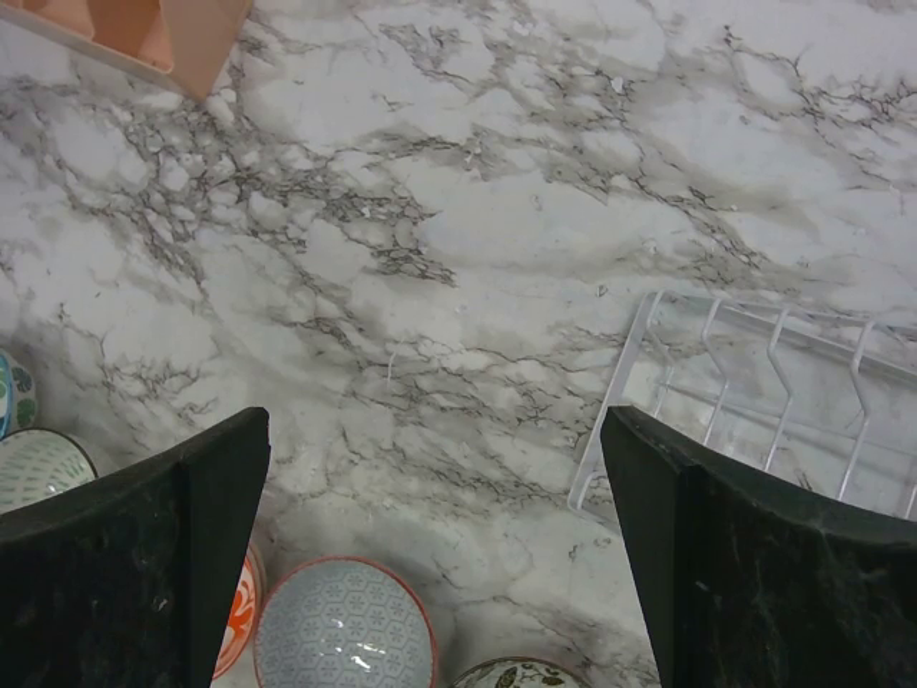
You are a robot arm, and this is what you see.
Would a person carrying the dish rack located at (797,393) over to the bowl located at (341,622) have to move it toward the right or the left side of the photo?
left
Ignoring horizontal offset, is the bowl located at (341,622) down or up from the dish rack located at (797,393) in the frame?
down
